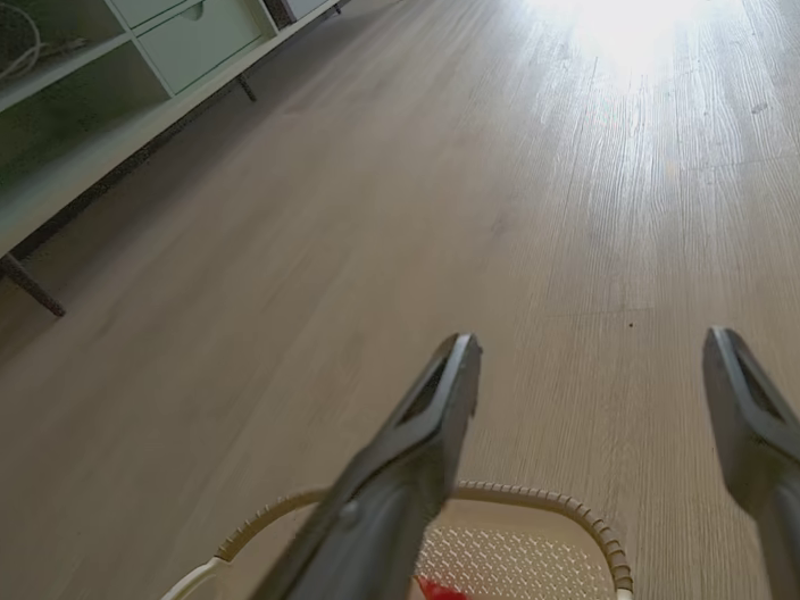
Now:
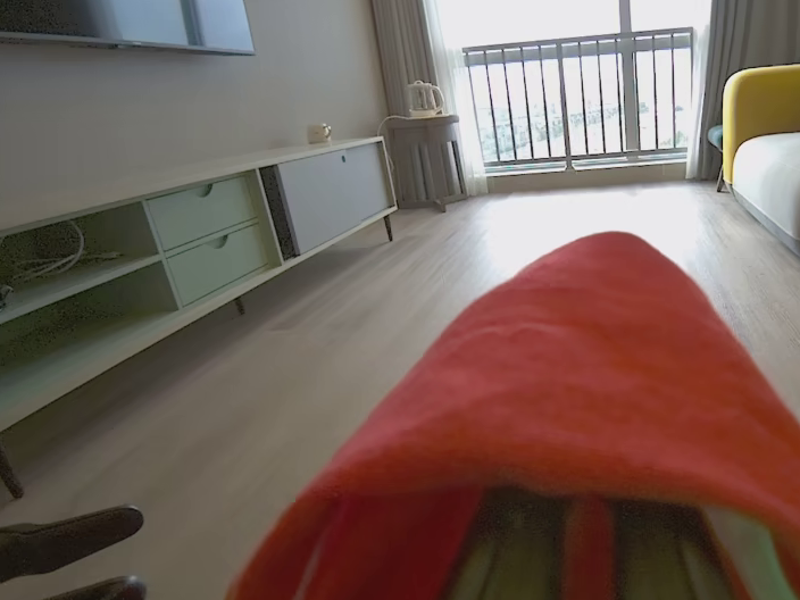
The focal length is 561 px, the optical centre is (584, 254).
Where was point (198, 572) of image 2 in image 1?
[241, 364]
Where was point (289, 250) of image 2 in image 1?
[281, 16]
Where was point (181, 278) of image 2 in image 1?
[162, 61]
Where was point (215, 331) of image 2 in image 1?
[233, 119]
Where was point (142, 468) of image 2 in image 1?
[178, 266]
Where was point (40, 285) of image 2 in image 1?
[3, 86]
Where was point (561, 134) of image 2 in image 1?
out of view
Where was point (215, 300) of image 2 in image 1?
[210, 83]
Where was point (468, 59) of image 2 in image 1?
out of view
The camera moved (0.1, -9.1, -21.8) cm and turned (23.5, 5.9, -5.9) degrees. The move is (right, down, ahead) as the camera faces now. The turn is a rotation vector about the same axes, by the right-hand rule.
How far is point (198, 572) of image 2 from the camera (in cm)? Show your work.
Same point in image 1: (241, 364)
Lens distortion: too large to triangulate
Depth by eye ≈ 82.8 cm
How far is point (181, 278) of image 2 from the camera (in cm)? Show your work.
Same point in image 1: (162, 61)
Lens distortion: small
Corrected for the turn = (162, 61) rotated by (-23.5, -5.9, 5.9) degrees = (110, 247)
Parallax in x = 110 − 181 = -71 px
Pixels from centre = 110 − 584 = -474 px
Depth = (focal length × move right − pixels from centre × move ahead) / parallax = (561 × 0.1 − (-474) × (-21.8)) / (-71) = (56.1 − 10333.2) / (-71) = -10277.1 / (-71) = 144.7 cm
